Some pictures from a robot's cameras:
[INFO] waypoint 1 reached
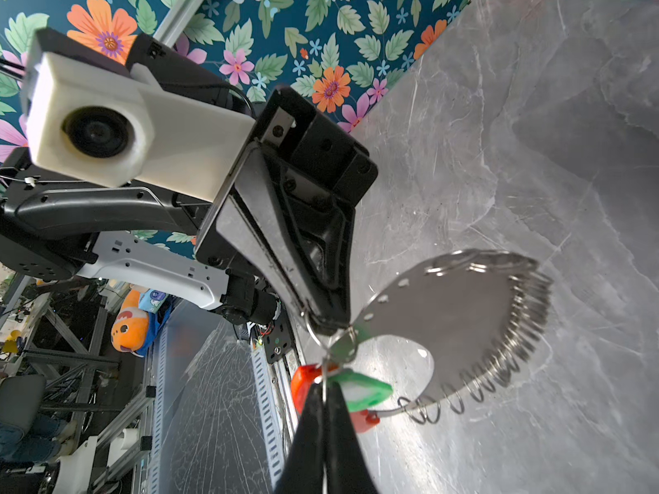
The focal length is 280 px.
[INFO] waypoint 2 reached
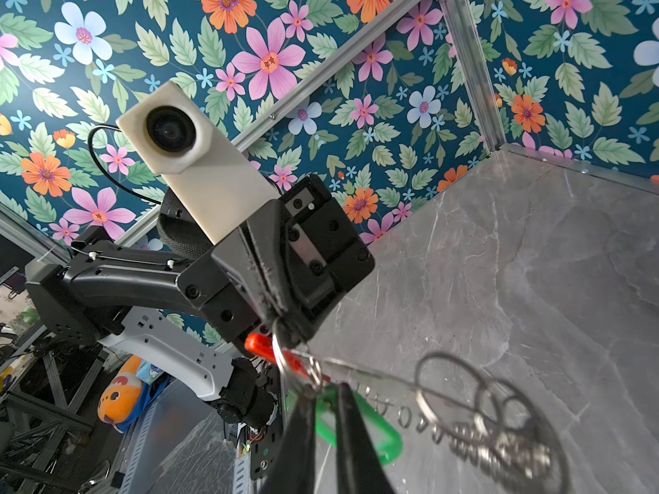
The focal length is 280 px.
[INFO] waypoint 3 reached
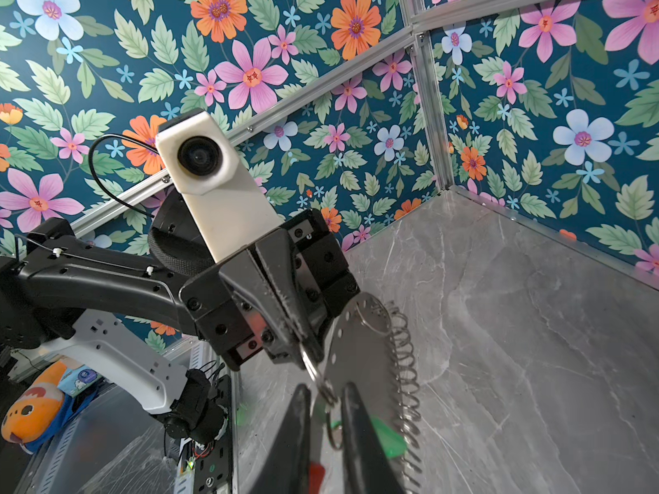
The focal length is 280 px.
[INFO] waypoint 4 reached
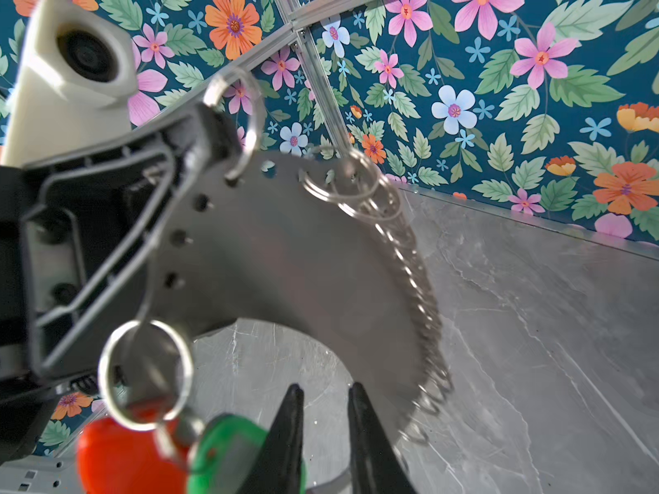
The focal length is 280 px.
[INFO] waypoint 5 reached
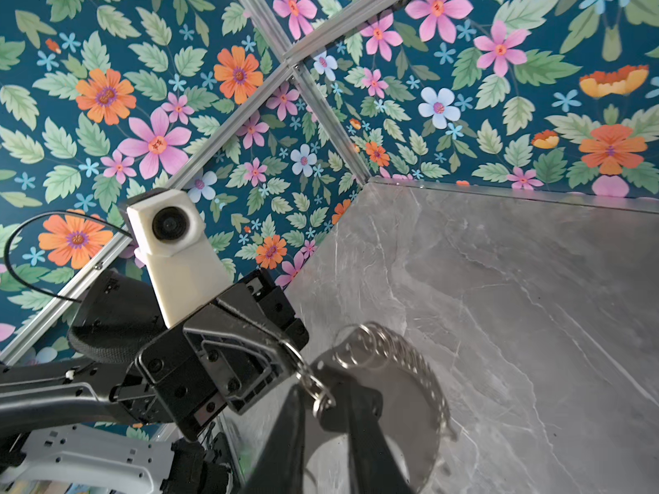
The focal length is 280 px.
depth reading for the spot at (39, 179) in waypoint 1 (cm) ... 26.7
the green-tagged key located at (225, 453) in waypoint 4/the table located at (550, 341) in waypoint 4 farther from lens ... table
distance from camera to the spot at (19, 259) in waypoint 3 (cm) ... 27.7
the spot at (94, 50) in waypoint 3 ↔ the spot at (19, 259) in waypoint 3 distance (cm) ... 42.4
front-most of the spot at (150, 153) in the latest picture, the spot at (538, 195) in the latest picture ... spot at (538, 195) in the latest picture
